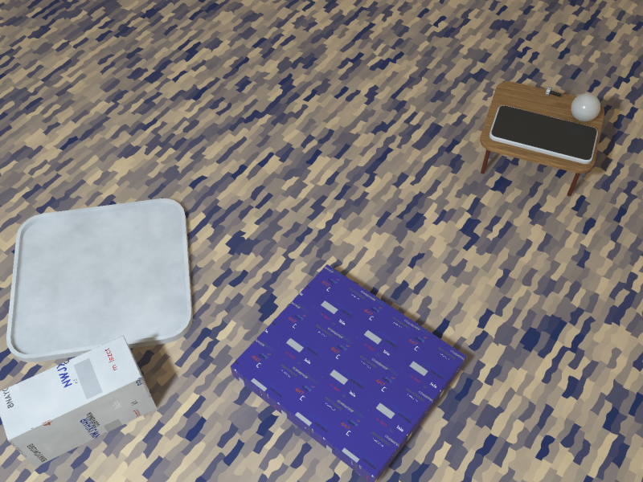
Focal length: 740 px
Input: Tell me the distance between the camera and the phone located at (x=544, y=134). Reply in plain English.
Output: Somewhere near 112.0 cm.
Input: Which object has the greater depth, the box located at (x=349, y=371) or the ball located at (x=585, y=107)? Reply in plain English.
Output: My answer is the ball.
Input: Tell me how far into the scene the tray located at (x=100, y=279) sits, measured from the camera. Reply in plain English.
Output: It's 107.1 cm away.
Input: Find the distance between the spot at pixel (x=185, y=255) and the camera. Reply in plain English.
Output: 108.2 cm from the camera.
